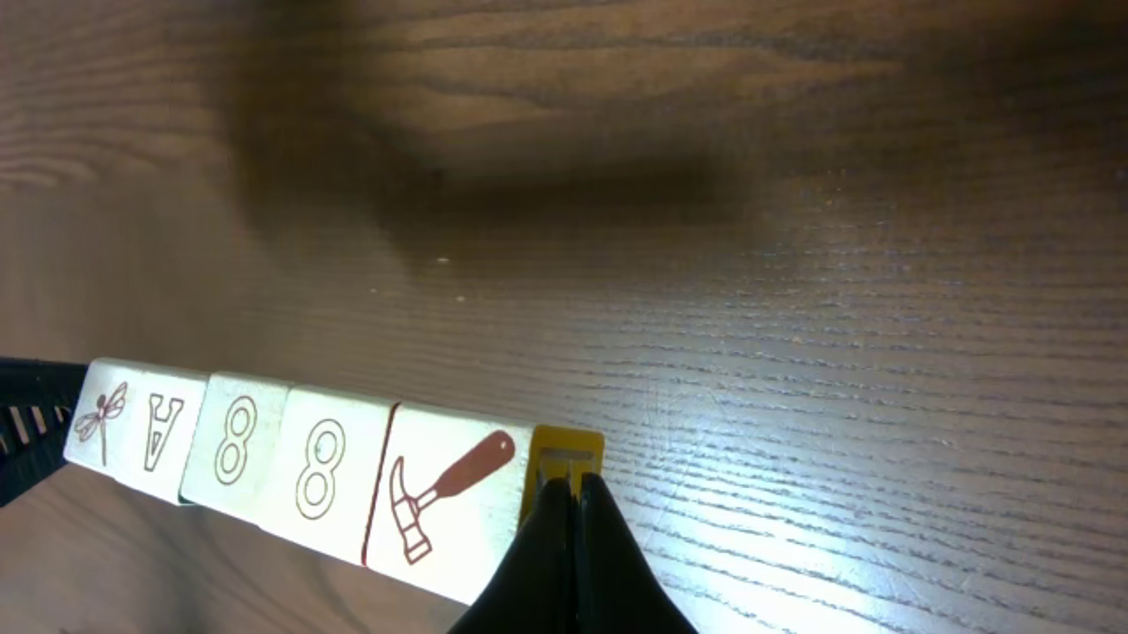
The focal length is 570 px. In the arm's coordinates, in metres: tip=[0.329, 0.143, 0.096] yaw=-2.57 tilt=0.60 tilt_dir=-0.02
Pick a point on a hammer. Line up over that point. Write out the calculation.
Hammer: at (490, 451)
Spot straight below the gripper: (718, 392)
Error right in the picture ~ -0.012 m
Error up in the picture ~ 0.011 m (measured in the arm's xy plane; from this camera angle, the point appears below the landing spot)
Picture right, in the arm's axes = (cos(yaw), sin(yaw)) = (cos(-2.57), sin(-2.57)) = (-0.841, -0.541)
Picture up, in the arm's axes = (-sin(yaw), cos(yaw)) = (0.541, -0.841)
Move = error right * picture right + error up * picture up = -0.012 * (-0.841, -0.541) + 0.011 * (0.541, -0.841) = (0.016, -0.003) m
Goal = tip + move = (0.329, 0.143) + (0.016, -0.003) = (0.345, 0.140) m
Length of the move = sqrt(0.016**2 + (-0.003)**2) = 0.016 m
Lined up before the move (within 0.02 m)? 0.016 < 0.02, so yes
